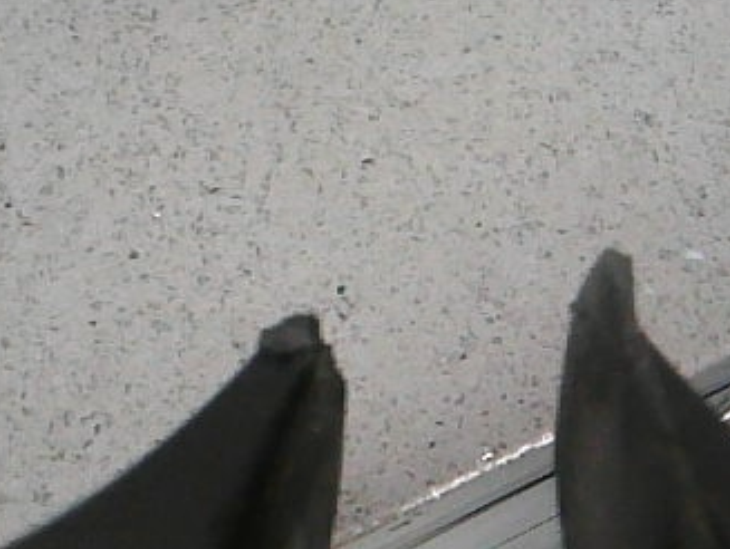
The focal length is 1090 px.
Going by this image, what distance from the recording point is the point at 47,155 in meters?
0.34

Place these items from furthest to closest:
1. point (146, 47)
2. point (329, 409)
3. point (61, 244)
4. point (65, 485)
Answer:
point (146, 47) → point (61, 244) → point (65, 485) → point (329, 409)

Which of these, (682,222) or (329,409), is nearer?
(329,409)

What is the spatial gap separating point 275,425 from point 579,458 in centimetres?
4.0

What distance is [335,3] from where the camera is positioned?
14.02 inches

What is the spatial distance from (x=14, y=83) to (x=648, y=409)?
0.960 feet

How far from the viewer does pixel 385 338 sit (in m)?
0.32

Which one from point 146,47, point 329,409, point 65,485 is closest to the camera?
point 329,409

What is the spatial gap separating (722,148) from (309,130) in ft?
0.42

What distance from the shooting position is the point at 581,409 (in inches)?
4.86

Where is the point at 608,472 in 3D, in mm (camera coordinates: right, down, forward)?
(24, 19, 108)

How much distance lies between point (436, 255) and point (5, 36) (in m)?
0.15

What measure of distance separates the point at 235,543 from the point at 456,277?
0.801 feet

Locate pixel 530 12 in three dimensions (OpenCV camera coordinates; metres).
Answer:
(0.054, -0.086, 0.352)

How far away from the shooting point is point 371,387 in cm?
31.0

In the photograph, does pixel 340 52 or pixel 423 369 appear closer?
pixel 423 369

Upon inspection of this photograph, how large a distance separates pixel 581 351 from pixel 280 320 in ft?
0.65

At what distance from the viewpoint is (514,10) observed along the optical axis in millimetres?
353

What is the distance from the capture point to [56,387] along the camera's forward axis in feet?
1.03

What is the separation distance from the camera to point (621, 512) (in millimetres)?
102

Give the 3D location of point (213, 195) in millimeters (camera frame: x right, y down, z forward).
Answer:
(-45, -24, 333)

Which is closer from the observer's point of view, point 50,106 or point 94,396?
point 94,396

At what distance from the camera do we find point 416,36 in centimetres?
35.0
